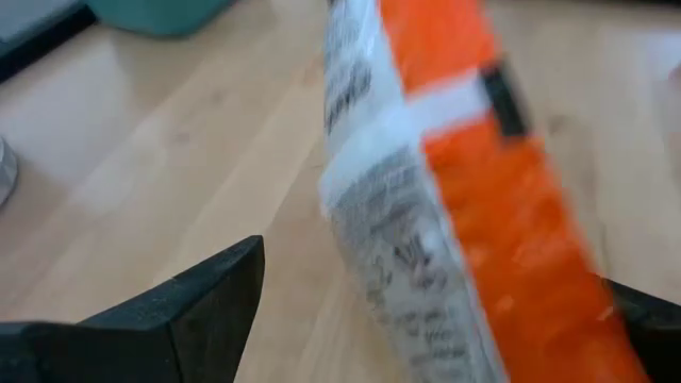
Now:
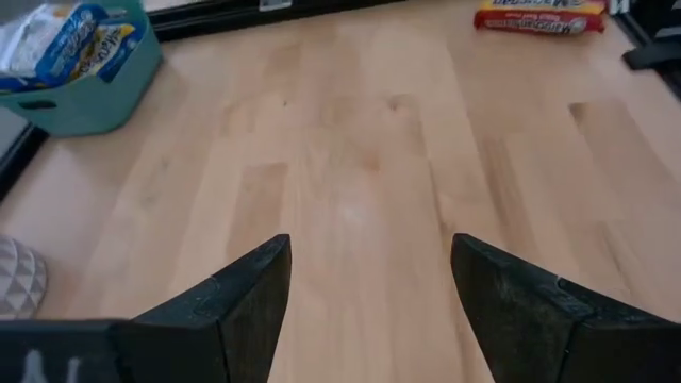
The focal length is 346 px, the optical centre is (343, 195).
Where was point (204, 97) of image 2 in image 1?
[294, 35]
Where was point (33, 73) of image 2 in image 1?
out of view
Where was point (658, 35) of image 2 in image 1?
out of view
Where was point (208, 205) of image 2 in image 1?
[254, 172]
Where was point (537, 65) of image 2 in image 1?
out of view
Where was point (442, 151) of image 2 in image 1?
[625, 218]
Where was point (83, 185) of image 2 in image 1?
[111, 91]
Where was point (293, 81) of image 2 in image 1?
hidden
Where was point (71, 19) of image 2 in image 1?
out of view
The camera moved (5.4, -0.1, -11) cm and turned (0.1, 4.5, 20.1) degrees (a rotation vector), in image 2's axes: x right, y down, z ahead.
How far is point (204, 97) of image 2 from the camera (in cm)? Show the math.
Same point in image 1: (294, 35)
Lens distortion: small
Without the rotation = (294, 35) rotated by (-0.1, -4.5, -20.1) degrees = (213, 64)
Shift in y = 64 - 97 = -33 px
Pixels from centre = 64 - 195 = -131 px
Depth = (focal length * move down - pixels from centre * move ahead) / shift = (346 * (-0.1) - (-131) * (-11)) / (-33) = (-34.6 - 1441) / (-33) = -1475.6 / (-33) = 44.7 cm
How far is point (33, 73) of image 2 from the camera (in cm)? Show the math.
Same point in image 1: out of view, so can't triangulate
Estimated depth ≈ 35.5 cm
